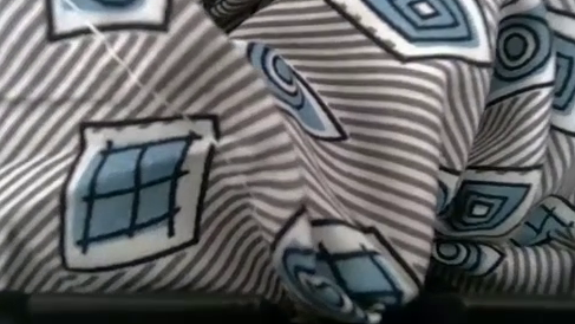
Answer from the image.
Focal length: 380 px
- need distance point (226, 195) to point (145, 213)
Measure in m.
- 0.015m.
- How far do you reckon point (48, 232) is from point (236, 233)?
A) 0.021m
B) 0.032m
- B
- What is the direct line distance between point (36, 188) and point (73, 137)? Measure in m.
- 0.010m.
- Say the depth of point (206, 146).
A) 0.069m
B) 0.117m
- A
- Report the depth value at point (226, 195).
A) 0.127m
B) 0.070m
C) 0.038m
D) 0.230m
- B
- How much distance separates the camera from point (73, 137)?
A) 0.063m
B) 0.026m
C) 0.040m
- A
